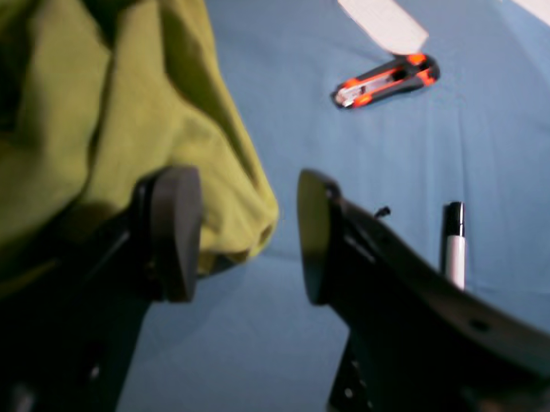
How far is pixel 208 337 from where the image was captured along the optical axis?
23.4 cm

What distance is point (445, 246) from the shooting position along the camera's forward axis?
0.363 metres

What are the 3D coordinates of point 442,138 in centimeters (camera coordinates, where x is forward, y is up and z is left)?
(40.8, 8.3, -20.4)

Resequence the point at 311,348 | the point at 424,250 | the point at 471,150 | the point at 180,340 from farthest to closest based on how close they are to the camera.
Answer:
the point at 471,150 → the point at 424,250 → the point at 311,348 → the point at 180,340

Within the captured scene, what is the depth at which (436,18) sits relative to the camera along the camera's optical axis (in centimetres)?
47.4

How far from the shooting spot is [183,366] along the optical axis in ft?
0.725

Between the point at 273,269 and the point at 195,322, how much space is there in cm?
7.8

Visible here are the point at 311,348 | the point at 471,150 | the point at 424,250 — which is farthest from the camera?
the point at 471,150

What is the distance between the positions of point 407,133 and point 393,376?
359 mm

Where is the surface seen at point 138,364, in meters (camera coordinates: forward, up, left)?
(0.209, -0.110, 0.095)

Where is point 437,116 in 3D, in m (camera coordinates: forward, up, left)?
(0.415, 0.113, -0.203)

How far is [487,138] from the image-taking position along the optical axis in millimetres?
450

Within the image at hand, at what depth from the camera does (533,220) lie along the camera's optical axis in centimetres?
44.9

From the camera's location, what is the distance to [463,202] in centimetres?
39.7

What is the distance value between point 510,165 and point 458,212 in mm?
159

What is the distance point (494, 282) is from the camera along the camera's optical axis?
1.263ft

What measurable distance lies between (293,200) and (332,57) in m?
0.182

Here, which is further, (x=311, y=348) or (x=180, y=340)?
(x=311, y=348)

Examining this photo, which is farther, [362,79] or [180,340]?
[362,79]

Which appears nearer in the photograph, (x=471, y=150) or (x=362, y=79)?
(x=362, y=79)

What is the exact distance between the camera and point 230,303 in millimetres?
247

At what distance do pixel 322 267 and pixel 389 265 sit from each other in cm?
2.5

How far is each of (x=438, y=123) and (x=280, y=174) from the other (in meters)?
0.243
